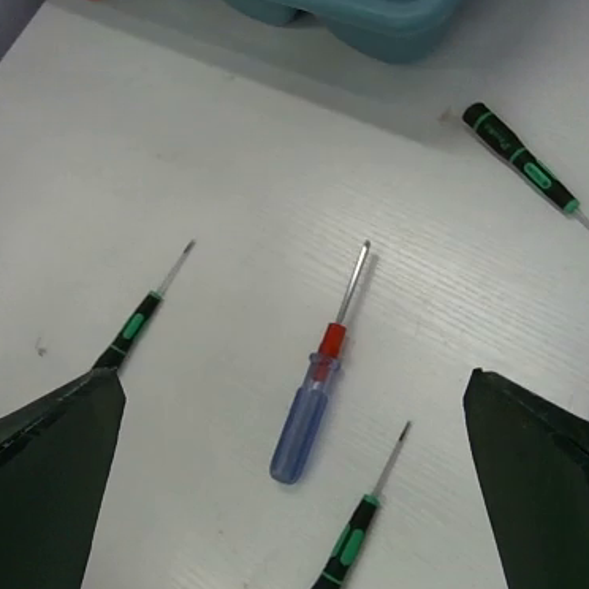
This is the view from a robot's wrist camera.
**Question:** From the camera's view, is the claim 'the blue-handled screwdriver at <311, 402> is not right of the green screwdriver at <113, 355>' mistaken?
**Answer:** yes

**Question:** Working right-to-left across the frame, which of the blue-handled screwdriver at <311, 402> and the green screwdriver at <113, 355> gets handled last, the green screwdriver at <113, 355> or the blue-handled screwdriver at <311, 402>?
**Answer:** the green screwdriver

